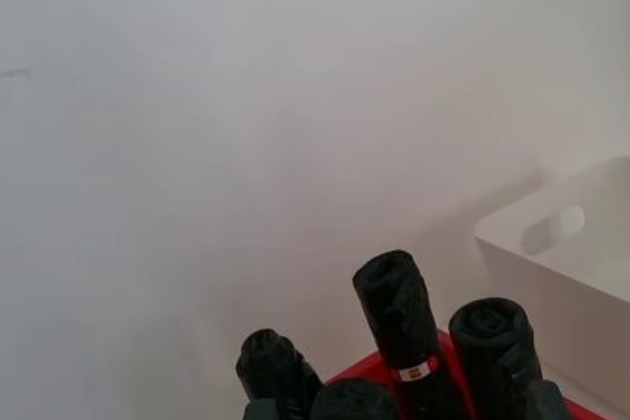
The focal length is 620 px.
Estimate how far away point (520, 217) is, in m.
0.57
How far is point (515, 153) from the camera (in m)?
0.64
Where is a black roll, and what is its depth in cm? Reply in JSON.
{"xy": [391, 287], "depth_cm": 39.3}
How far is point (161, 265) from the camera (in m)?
0.49
